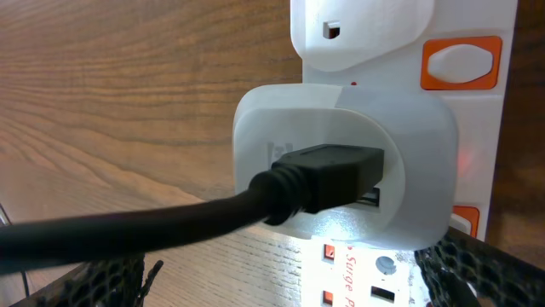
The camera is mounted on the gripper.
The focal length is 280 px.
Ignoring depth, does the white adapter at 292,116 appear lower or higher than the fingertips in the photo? Higher.
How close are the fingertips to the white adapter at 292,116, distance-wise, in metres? Around 0.049 metres.
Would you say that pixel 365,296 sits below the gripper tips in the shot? Yes.
